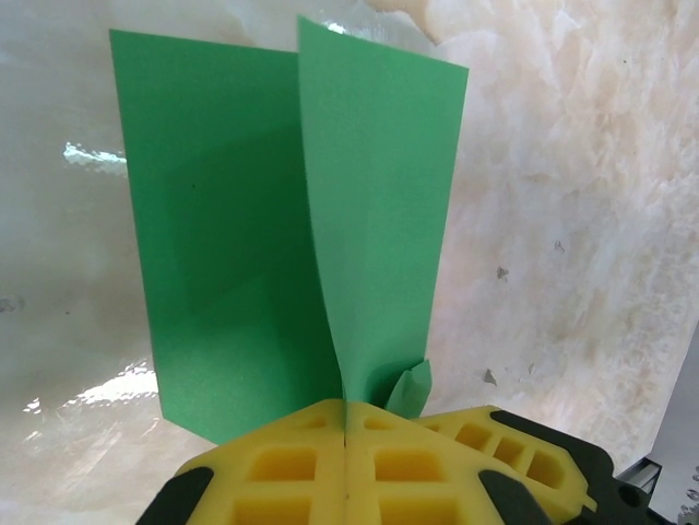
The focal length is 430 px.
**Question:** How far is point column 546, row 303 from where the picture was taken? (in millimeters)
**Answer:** That's 235 mm.

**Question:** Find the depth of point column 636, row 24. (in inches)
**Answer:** Estimated at 8.6 in.

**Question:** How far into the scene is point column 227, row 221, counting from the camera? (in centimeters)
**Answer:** The depth is 10.3 cm.

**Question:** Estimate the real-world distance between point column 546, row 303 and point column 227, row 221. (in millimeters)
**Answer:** It comes to 194 mm.

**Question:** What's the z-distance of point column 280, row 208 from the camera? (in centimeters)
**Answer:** That's 10.9 cm.

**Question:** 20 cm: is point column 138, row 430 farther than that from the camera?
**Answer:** No.

